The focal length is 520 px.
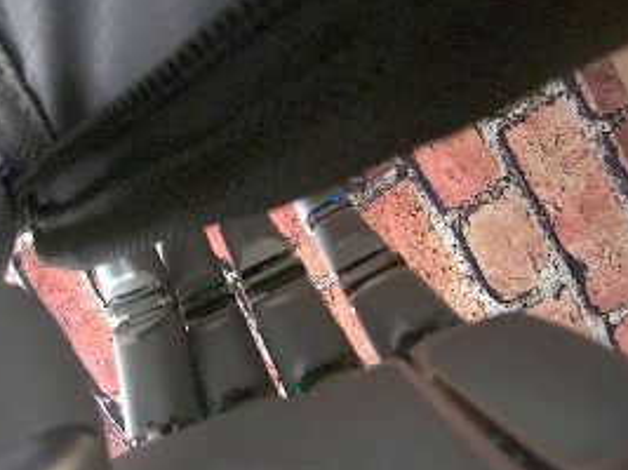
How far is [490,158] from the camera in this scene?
53.4 centimetres

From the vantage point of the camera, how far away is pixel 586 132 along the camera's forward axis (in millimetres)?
544

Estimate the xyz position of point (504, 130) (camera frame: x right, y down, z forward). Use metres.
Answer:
(0.159, -0.083, 0.533)

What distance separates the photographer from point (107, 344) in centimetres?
55.4

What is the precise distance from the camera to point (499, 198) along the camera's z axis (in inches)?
21.27

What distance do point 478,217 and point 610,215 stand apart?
0.369ft

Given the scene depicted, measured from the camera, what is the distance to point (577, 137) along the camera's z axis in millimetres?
543

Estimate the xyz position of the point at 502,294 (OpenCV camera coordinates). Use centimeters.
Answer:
(16.6, 5.4, 55.1)

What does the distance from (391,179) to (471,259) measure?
0.10 metres

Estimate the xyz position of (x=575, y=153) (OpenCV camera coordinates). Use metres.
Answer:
(0.218, -0.063, 0.545)

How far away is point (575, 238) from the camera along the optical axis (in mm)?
555

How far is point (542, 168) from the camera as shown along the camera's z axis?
54.2cm

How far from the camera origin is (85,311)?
54.7 cm

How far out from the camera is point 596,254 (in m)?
0.56

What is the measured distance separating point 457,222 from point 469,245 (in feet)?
0.08
